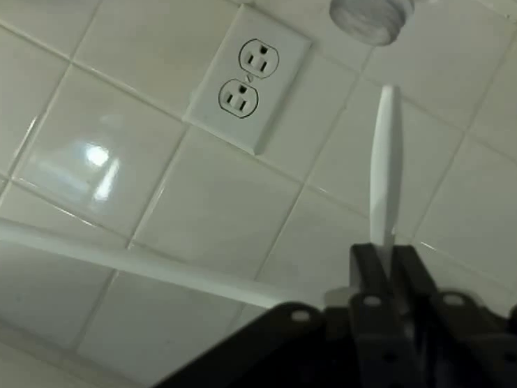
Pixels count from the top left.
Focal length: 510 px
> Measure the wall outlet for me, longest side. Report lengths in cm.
11.1
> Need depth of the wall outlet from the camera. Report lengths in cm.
44.0
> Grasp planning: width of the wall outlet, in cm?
7.2
